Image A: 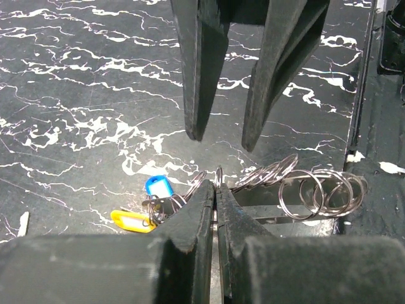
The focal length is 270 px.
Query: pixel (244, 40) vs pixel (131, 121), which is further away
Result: Pixel (244, 40)
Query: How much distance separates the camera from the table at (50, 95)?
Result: 37 centimeters
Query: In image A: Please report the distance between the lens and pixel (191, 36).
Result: 12 centimeters
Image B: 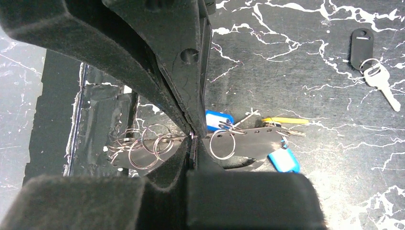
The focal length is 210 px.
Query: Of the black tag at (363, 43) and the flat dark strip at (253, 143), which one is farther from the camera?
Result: The black tag
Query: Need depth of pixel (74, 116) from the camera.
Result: 25 centimeters
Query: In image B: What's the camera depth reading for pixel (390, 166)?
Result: 21 centimeters
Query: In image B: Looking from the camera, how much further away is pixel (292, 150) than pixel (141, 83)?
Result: 13 centimeters
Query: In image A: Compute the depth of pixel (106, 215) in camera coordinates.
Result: 27 centimeters
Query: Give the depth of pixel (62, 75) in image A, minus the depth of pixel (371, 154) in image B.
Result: 17 centimeters
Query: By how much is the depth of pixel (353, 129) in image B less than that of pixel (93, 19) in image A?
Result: 24 centimeters
